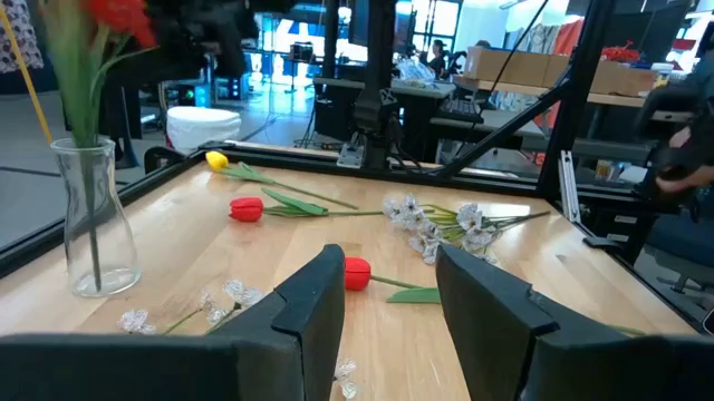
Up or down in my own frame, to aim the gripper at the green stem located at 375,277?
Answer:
Down
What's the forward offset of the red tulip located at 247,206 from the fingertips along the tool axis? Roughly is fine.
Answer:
39 centimetres
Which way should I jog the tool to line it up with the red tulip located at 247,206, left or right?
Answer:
Left
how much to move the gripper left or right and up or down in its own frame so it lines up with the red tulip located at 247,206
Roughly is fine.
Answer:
17 centimetres left; 12 centimetres down
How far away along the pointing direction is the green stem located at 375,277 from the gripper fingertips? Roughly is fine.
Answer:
27 centimetres
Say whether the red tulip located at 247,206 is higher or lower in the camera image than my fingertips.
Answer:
Higher
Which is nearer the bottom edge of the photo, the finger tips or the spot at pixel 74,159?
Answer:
The finger tips
